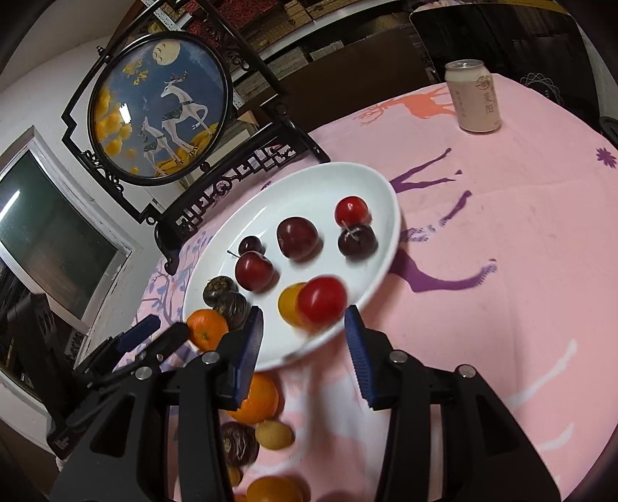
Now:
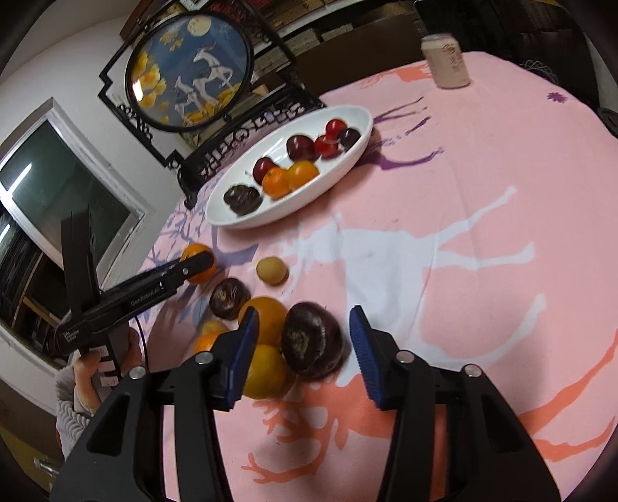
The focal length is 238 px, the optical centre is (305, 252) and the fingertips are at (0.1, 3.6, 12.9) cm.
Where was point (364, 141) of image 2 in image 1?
[392, 246]
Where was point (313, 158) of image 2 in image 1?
[314, 252]
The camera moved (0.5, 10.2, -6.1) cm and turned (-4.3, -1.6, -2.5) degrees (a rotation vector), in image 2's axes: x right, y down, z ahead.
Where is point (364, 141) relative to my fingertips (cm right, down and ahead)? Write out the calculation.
Match in image 1: (392, 246)
Lens distortion: too large to triangulate
Depth ≈ 20.9 cm
Right of the camera ≈ 5.7 cm
Down from the camera ≈ -10.8 cm
Offset = (right, down, depth) − fingertips = (5.7, -10.8, 20.9) − (0.1, 3.6, 12.9) = (5.6, -14.4, 8.0) cm
Would closing now pinch that exact spot? no
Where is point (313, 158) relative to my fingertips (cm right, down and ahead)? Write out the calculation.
Match in image 1: (314, 252)
Lens distortion: small
With the camera's turn undone = (314, 252) rotated by (4.3, 1.6, 2.5) degrees = (321, 235)
Shift in y = 235 − 158 = 77 px
Pixels from centre = 235 − 252 = -17 px
Depth = (focal length × move down − pixels from centre × move ahead) / shift = (238 × 10.2 − (-17) × (-6.1)) / 77 = (2427.6 − 103.7) / 77 = 2323.9 / 77 = 30.2 cm
Right of the camera ≈ 1.1 cm
Down from the camera ≈ -12.6 cm
Offset = (right, down, depth) − fingertips = (1.1, -12.6, 30.2) − (0.1, 3.6, 12.9) = (1.0, -16.2, 17.3) cm
Would closing now pinch that exact spot? no
